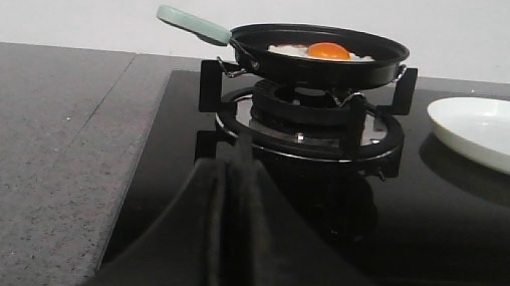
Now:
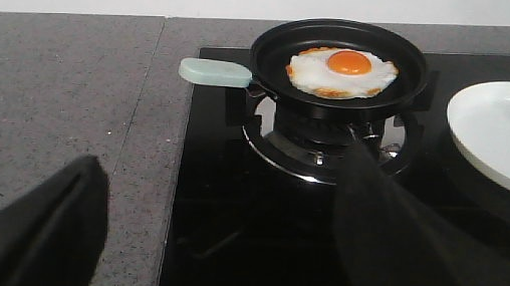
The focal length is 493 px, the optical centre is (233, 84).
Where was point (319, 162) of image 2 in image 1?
[299, 140]
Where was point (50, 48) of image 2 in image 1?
[12, 63]
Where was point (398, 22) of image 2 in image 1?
hidden
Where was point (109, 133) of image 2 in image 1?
[68, 119]
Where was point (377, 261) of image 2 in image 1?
on the gripper
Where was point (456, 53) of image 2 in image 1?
[426, 91]
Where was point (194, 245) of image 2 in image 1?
[159, 197]
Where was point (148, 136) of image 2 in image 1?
[111, 123]
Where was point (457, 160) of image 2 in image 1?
[442, 152]
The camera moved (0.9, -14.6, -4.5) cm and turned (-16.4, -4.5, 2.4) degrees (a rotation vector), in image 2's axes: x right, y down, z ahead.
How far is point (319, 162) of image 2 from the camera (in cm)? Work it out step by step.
In image 1: (299, 140)
Lens distortion: small
Without the rotation = (299, 140) rotated by (16.4, 4.5, -2.4) degrees = (339, -6)
Shift in y = -6 − 162 = -168 px
Pixels from centre = -6 − 84 = -90 px
Depth = (focal length × move down − pixels from centre × move ahead) ÷ shift = (493 × (-14.6) − (-90) × (-4.5)) ÷ (-168) = (-7197.8 − 405) ÷ (-168) = -7602.8 ÷ (-168) = 45.3 cm
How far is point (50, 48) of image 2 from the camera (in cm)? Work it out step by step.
In image 1: (12, 63)
Lens distortion: small
Without the rotation = (12, 63) rotated by (16.4, 4.5, -2.4) degrees = (44, -72)
Shift in y = -72 − 48 = -120 px
Pixels from centre = -72 − 84 = -156 px
Depth = (focal length × move down − pixels from centre × move ahead) ÷ shift = (493 × (-14.6) − (-156) × (-4.5)) ÷ (-120) = (-7197.8 − 702) ÷ (-120) = -7899.8 ÷ (-120) = 65.8 cm
